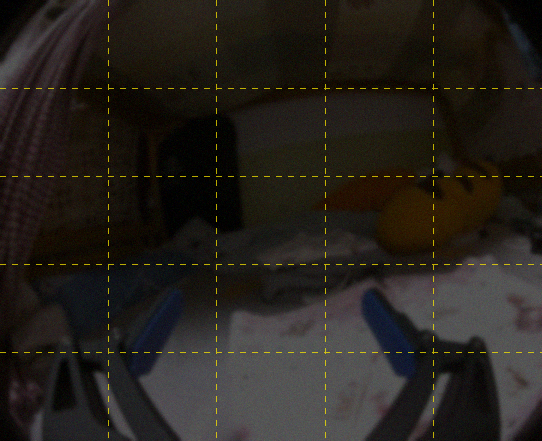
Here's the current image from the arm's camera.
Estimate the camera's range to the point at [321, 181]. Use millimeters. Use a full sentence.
The point at [321, 181] has a depth from the camera of 1103 millimeters.
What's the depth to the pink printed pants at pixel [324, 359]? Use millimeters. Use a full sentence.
The pink printed pants at pixel [324, 359] have a depth from the camera of 193 millimeters.
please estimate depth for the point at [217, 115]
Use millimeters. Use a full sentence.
The point at [217, 115] appears at a camera distance of 1069 millimeters.
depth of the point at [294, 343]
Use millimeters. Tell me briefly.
The point at [294, 343] is at a depth of 235 millimeters.
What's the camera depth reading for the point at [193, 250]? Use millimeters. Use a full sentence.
From the viewpoint of this photo, the point at [193, 250] is 959 millimeters away.
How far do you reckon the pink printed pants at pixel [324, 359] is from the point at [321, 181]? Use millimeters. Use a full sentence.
A string stretched from the pink printed pants at pixel [324, 359] to the point at [321, 181] would measure 1002 millimeters.
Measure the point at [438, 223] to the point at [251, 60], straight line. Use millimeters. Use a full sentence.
The real-world distance between the point at [438, 223] and the point at [251, 60] is approximately 874 millimeters.
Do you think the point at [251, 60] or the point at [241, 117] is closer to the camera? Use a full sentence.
Between the point at [251, 60] and the point at [241, 117], the one that comes first in depth is the point at [251, 60].
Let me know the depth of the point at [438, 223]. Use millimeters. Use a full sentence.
The point at [438, 223] appears at a camera distance of 455 millimeters.
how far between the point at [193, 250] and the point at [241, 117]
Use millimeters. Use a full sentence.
The vector from the point at [193, 250] to the point at [241, 117] has a length of 781 millimeters.
